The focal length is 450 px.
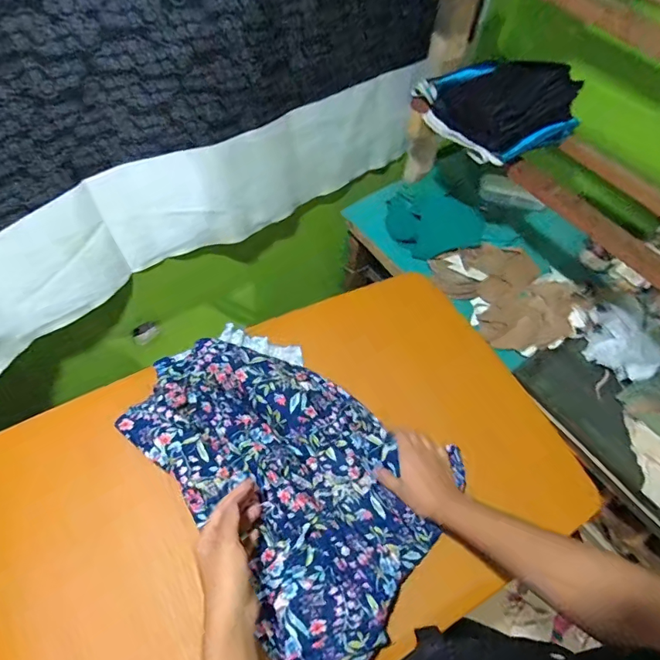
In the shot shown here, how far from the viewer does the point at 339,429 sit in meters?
0.62

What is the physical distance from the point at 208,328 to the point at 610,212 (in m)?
0.98

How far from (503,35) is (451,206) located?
41.4 cm

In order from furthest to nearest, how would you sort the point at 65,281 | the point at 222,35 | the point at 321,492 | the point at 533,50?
the point at 533,50 > the point at 65,281 > the point at 222,35 > the point at 321,492

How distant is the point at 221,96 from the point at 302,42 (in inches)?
6.68

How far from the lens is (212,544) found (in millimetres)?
444

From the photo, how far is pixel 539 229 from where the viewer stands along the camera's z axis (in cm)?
101.9

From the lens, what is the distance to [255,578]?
500mm

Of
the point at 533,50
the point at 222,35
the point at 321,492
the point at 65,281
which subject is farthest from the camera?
the point at 533,50

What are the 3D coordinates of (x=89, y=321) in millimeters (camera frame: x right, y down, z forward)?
(-529, -20, 997)

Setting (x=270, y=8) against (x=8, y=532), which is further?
(x=270, y=8)

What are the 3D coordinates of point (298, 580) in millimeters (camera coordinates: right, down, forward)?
(-34, 269, 488)

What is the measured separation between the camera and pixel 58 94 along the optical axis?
0.59 metres

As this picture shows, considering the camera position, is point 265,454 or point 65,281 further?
point 65,281

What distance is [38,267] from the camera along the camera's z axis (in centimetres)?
73.7

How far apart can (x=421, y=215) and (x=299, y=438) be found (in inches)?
24.81

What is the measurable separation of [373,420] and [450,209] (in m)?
0.59

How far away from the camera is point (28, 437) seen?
2.134 feet

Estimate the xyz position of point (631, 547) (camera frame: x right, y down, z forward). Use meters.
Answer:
(0.604, 0.436, 0.910)

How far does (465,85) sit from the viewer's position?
779 millimetres

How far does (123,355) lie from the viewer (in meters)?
1.05

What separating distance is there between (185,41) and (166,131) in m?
0.14

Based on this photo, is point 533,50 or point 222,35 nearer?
point 222,35
